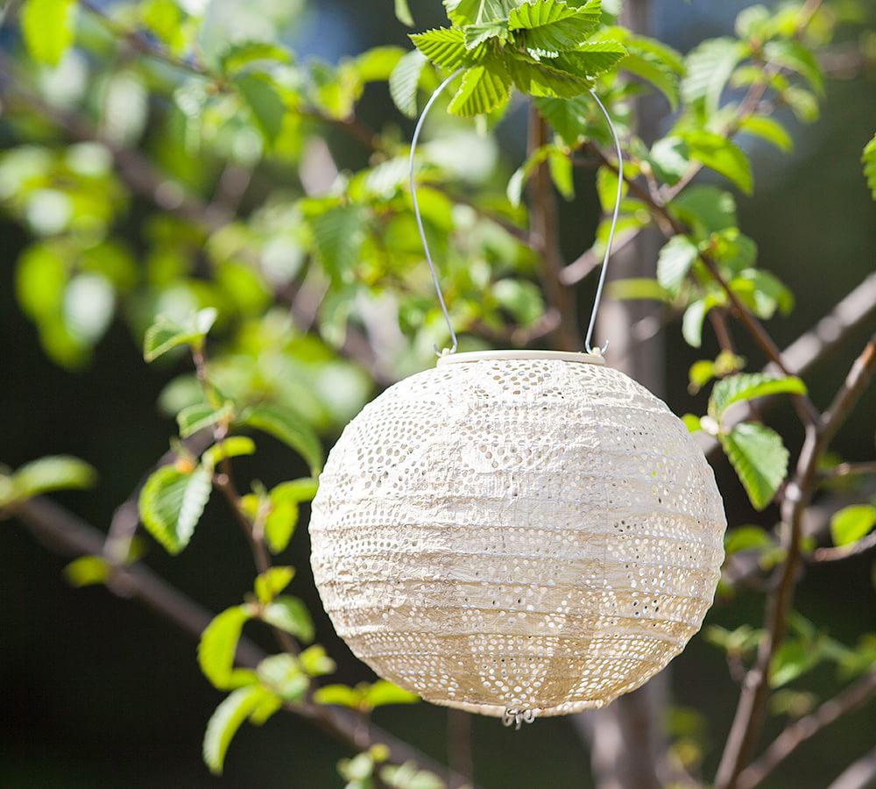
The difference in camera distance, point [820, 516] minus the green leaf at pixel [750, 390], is 16.0 inches.
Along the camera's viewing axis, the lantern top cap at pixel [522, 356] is 39.4 inches out.
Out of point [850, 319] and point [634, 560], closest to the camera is point [634, 560].
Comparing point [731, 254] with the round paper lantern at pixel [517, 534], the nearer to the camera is the round paper lantern at pixel [517, 534].
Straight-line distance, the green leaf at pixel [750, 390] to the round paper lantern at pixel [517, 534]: 10.8 inches.
